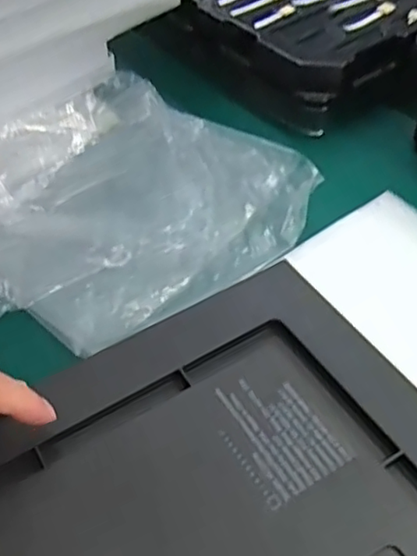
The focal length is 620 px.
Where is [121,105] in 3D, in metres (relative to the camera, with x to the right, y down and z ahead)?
(-0.067, -0.131, 0.461)

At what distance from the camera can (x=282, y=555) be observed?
245 millimetres

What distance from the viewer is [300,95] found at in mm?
441

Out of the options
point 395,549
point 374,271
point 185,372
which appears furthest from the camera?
point 374,271

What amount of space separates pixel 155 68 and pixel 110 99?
2.34 inches

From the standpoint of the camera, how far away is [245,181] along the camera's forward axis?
1.340 feet

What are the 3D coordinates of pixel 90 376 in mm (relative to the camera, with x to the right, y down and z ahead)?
(-56, 46, 287)

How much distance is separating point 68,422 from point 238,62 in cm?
30.8

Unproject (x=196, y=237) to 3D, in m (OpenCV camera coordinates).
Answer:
(-0.009, -0.026, 0.392)

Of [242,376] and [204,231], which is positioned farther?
[204,231]

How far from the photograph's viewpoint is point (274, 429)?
278 millimetres

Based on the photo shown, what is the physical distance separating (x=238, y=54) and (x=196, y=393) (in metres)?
0.283

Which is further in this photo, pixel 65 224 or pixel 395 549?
pixel 65 224

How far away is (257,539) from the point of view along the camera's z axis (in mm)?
248

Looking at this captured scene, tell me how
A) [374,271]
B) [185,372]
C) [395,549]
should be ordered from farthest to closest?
[374,271] → [185,372] → [395,549]

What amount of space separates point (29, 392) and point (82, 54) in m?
0.289

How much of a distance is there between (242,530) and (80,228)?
20.7 cm

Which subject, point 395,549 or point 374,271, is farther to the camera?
point 374,271

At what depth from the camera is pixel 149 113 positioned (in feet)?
1.518

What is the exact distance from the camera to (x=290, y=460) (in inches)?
10.60

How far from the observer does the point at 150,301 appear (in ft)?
1.186

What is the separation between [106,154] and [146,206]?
0.192 feet

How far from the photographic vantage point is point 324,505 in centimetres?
25.7
